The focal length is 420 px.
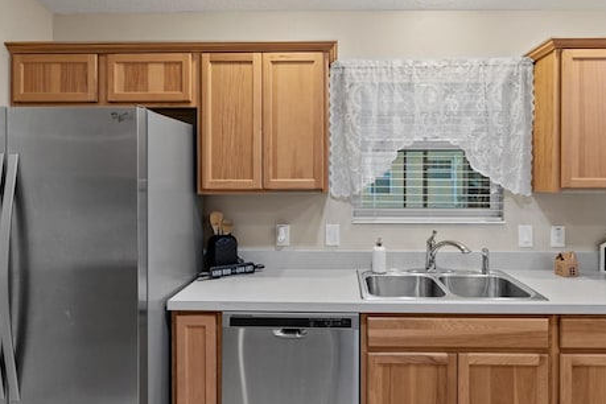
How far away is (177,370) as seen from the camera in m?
1.91

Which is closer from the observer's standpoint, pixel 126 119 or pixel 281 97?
pixel 126 119

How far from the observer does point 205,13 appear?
2.53 metres

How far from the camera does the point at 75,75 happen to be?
2.27 metres

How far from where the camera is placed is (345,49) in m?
2.45

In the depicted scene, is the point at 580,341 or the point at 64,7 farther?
the point at 64,7

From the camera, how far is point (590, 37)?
2134 millimetres

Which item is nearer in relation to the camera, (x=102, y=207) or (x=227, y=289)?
(x=102, y=207)

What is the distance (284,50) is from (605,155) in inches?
68.1

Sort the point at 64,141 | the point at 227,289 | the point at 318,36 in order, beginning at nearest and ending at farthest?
the point at 64,141, the point at 227,289, the point at 318,36

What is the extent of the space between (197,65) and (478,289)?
6.50 feet

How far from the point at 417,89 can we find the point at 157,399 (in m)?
2.02

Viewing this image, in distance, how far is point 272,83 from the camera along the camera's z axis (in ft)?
7.23

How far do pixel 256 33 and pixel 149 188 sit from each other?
1258 mm

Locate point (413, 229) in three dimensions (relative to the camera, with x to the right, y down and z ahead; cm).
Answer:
(67, 16, 252)

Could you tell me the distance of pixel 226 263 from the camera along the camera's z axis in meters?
2.41

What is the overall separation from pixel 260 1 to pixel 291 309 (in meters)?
1.72

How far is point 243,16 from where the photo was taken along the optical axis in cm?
250

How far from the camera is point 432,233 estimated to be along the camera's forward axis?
96.4 inches

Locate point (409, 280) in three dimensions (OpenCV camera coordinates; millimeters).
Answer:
(613, 443, 2394)

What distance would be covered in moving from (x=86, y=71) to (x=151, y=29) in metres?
0.51

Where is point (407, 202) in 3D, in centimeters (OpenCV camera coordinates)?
(64, 0, 254)

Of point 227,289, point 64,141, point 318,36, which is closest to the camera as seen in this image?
point 64,141
